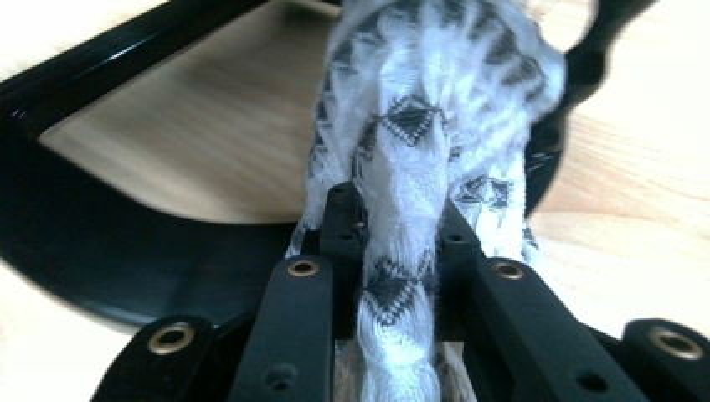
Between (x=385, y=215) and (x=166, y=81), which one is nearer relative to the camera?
(x=385, y=215)

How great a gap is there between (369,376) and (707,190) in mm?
175

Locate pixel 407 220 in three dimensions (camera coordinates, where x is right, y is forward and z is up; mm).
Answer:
(11, 76, -4)

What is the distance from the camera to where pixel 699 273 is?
0.427 feet

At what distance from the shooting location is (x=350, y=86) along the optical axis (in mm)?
95

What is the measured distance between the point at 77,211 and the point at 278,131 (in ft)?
0.274

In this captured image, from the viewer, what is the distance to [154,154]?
0.522 feet

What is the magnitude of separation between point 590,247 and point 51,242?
7.29 inches

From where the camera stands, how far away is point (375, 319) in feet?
0.233

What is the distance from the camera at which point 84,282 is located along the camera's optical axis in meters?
0.103

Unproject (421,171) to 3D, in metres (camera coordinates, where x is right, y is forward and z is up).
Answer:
(0.014, 0.079, 0.006)

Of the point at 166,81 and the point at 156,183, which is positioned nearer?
the point at 156,183

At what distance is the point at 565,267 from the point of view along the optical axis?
13.0cm

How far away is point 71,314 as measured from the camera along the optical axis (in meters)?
0.113

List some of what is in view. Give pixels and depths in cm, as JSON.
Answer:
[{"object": "patterned white cloth", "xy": [411, 168], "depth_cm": 7.9}]

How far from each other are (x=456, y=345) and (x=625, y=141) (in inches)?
6.01

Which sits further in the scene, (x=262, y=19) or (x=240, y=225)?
(x=262, y=19)

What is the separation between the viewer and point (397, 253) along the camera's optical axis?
0.244 ft
